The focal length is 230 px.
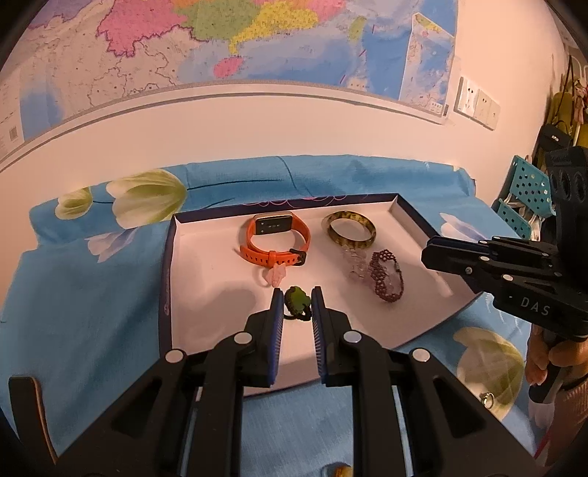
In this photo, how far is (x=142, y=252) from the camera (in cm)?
20.5

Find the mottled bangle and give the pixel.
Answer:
[349,228]

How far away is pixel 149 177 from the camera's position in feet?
0.83

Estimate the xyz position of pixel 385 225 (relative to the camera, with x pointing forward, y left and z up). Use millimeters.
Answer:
(288, -121, 16)

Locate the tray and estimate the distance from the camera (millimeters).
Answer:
(166,279), 165 millimeters

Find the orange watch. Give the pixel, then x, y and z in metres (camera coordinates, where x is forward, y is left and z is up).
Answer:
[276, 239], at (0.244, 0.021, -0.002)

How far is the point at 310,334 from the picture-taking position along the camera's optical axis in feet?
0.56

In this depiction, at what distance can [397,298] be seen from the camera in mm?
196

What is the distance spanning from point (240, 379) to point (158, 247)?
202 millimetres

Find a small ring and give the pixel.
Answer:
(487, 398)

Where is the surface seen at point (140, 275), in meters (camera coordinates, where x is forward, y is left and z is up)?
(0.185, 0.154, -0.038)

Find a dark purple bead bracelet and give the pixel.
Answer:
(386,281)

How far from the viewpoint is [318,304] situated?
0.336 feet

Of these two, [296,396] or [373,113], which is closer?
[296,396]

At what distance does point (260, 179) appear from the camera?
11.99 inches

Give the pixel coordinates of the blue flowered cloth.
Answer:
[74, 294]

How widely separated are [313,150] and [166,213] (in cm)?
23.8

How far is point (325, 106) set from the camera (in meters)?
0.29

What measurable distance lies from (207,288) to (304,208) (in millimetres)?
143

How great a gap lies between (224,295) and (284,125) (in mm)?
239

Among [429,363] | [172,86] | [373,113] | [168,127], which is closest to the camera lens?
[429,363]

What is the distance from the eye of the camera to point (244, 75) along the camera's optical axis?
226 millimetres

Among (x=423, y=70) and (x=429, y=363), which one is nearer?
(x=429, y=363)
